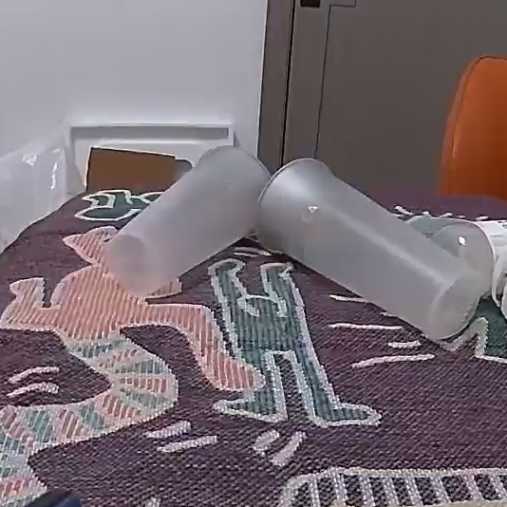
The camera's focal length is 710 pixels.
Q: What is the direct line distance between the frosted cup at (206, 214) and the patterned cloth at (316, 492) (inches)?
A: ~11.0 inches
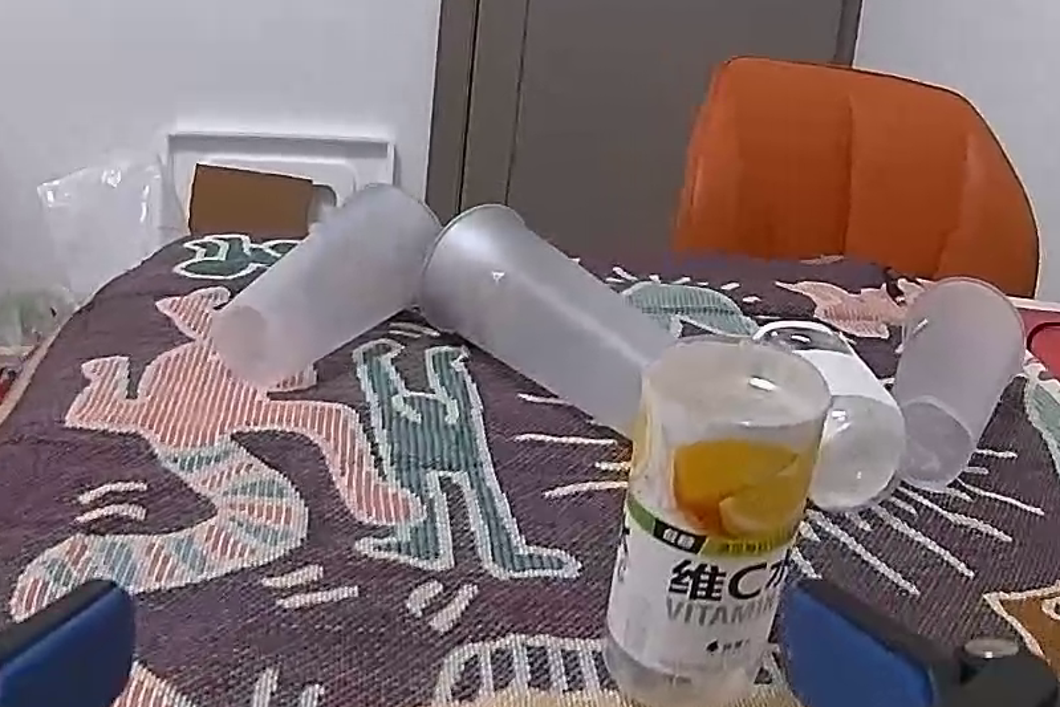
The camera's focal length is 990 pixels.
Q: What is the direct line distance between the frosted cup at (350, 277) and the patterned cloth at (365, 559) (inches)?
A: ~8.3 inches
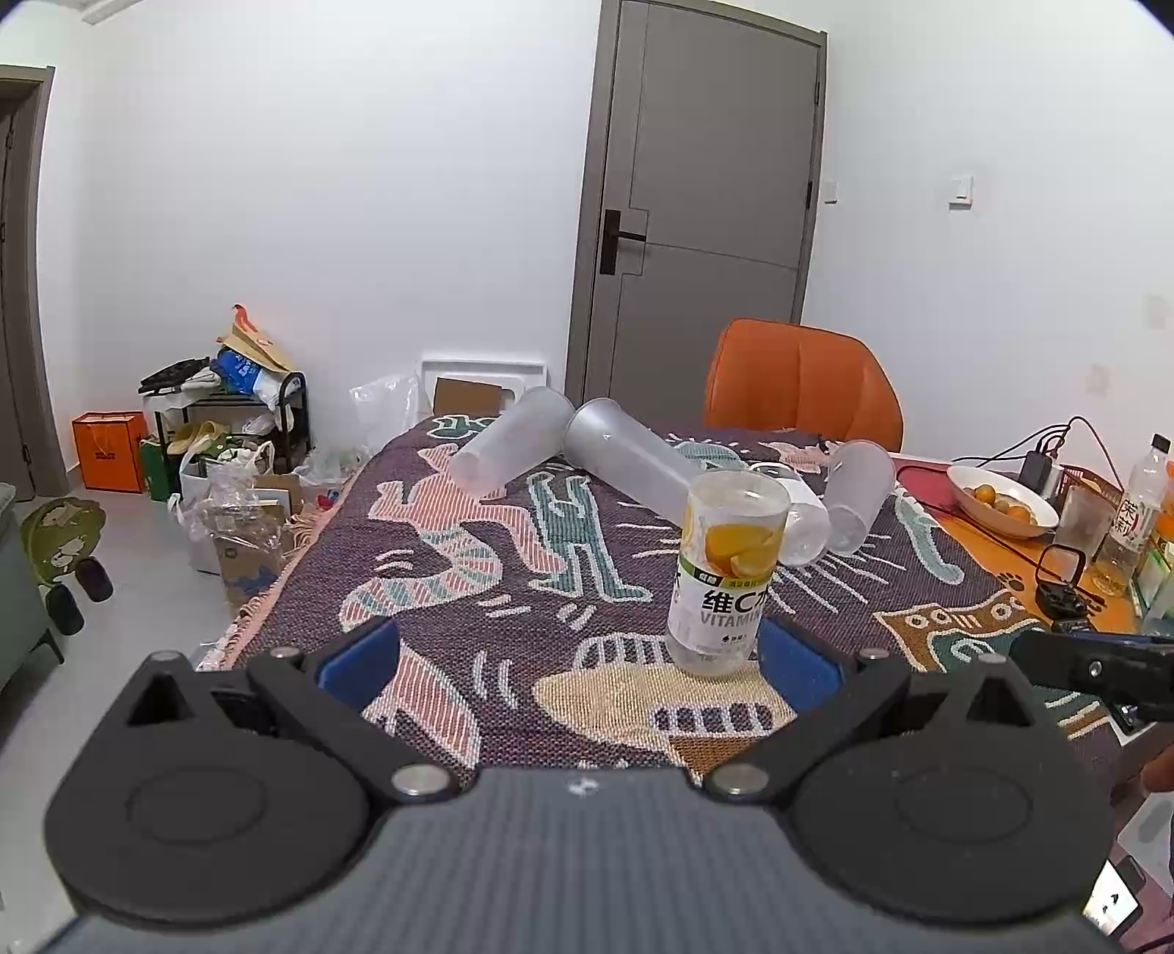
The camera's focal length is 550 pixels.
Q: What is the direct line distance between the patterned cloth at (527, 601) and the frosted cup at (523, 439) (inches)?
A: ~8.7 inches
